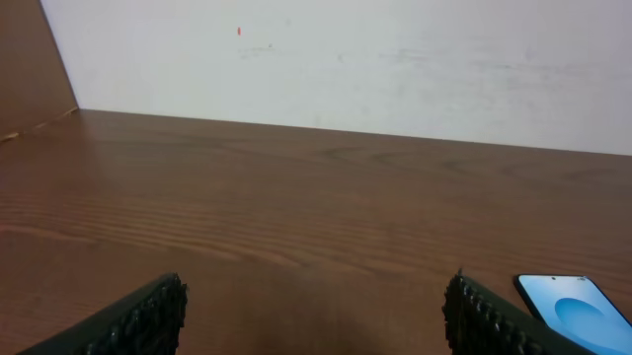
camera depth of point (77, 299): 27 cm
camera proximity point (280, 203) vs point (406, 169): Point (280, 203)
point (77, 299) to point (335, 78) dist: 47 cm
